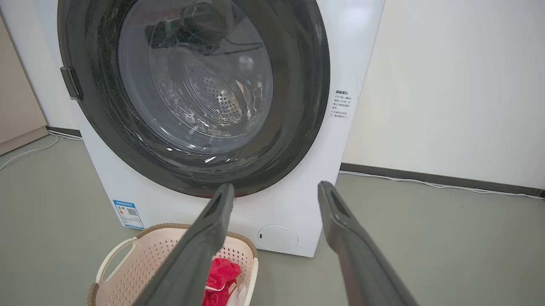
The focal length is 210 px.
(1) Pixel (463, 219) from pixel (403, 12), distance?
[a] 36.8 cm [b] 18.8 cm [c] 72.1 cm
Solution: c
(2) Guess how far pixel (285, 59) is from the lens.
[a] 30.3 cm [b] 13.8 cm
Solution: a
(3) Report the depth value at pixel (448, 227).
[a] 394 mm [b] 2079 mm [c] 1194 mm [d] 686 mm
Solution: d
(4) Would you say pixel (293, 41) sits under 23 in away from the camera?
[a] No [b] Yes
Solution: b
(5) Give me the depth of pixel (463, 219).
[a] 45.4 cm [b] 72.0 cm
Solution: b
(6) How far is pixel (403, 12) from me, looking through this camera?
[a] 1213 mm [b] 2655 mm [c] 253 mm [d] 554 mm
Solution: d
